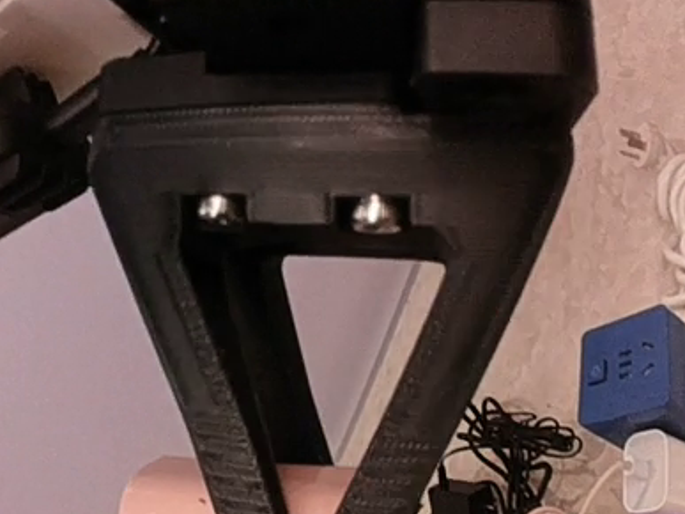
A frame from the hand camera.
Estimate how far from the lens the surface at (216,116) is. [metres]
0.079 m or so.
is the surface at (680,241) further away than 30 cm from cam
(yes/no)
Yes
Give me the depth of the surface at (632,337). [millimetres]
Roughly 314 mm from the viewpoint.
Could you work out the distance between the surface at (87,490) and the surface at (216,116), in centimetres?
Looks like 61.8 cm.
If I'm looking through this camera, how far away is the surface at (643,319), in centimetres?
Somewhere near 31.2 cm.
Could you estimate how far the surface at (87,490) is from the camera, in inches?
22.9 in or so.
